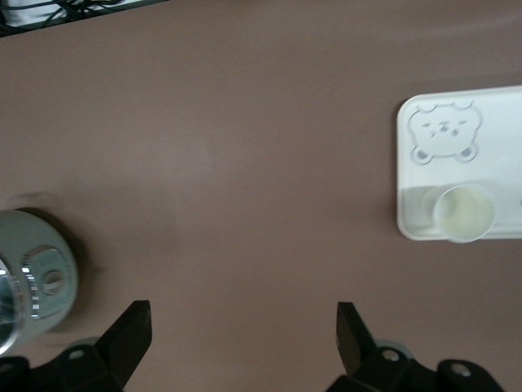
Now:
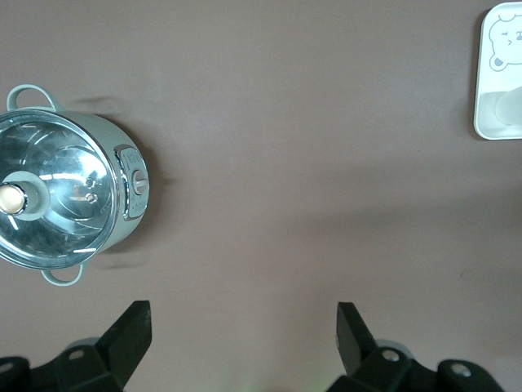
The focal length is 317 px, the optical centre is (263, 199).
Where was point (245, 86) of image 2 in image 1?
[160, 182]
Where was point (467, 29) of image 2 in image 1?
[383, 121]
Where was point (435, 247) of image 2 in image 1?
hidden
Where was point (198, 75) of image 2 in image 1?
[118, 172]
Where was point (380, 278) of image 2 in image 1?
[307, 377]
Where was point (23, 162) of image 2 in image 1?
out of view
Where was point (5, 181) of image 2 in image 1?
out of view
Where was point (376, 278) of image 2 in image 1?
[302, 377]
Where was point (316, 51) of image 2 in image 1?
[225, 148]
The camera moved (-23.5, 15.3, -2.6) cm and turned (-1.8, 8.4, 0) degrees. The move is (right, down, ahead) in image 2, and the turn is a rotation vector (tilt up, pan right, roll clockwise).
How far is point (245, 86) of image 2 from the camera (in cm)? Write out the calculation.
In image 1: (160, 182)
Lens distortion: small
With the camera's turn undone = (160, 182) rotated by (1.8, -8.4, 0) degrees = (105, 171)
Parallax in x = 105 - 245 = -140 px
Pixels from centre = 105 - 263 = -158 px
Depth = (focal length * move right - pixels from centre * move ahead) / parallax = (317 * (-23.5) - (-158) * (-2.6)) / (-140) = (-7449.5 - 410.8) / (-140) = -7860.3 / (-140) = 56.1 cm
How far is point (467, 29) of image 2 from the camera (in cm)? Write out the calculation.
In image 1: (383, 121)
Lens distortion: small
With the camera's turn undone = (383, 121) rotated by (1.8, -8.4, 0) degrees = (333, 114)
Parallax in x = 333 - 467 = -134 px
Pixels from centre = 333 - 263 = 70 px
Depth = (focal length * move right - pixels from centre * move ahead) / parallax = (317 * (-23.5) - 70 * (-2.6)) / (-134) = (-7449.5 - (-182)) / (-134) = -7267.5 / (-134) = 54.2 cm
